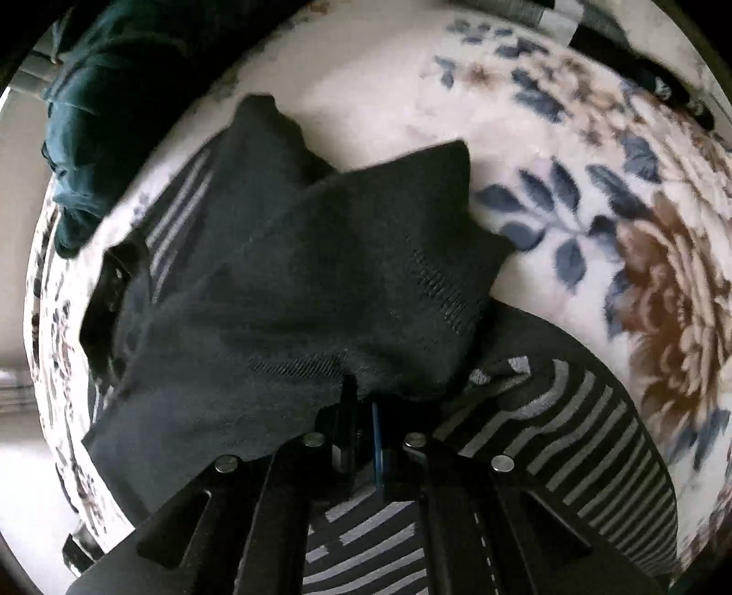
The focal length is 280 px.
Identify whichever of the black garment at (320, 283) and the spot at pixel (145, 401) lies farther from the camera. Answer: spot at pixel (145, 401)
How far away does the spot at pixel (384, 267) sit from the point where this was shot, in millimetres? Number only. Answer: 132
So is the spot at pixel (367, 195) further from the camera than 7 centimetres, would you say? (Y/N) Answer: Y.
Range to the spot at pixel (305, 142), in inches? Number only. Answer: 7.0
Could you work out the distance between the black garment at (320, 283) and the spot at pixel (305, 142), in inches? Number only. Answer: 4.6
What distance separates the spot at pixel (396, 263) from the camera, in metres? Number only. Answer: 0.130
